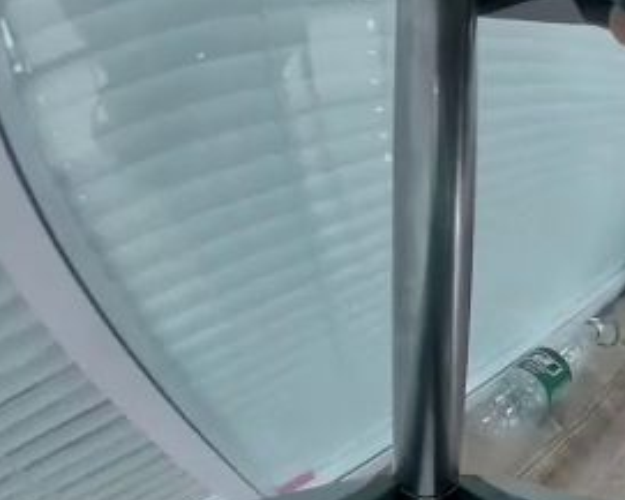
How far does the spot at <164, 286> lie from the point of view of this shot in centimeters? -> around 25 cm
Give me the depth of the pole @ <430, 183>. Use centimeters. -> around 8 cm
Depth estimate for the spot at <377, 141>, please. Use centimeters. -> around 26 cm
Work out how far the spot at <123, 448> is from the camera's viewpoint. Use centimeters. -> around 28 cm
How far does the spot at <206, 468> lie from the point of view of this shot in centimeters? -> around 31 cm
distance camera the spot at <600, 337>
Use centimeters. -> around 48 cm
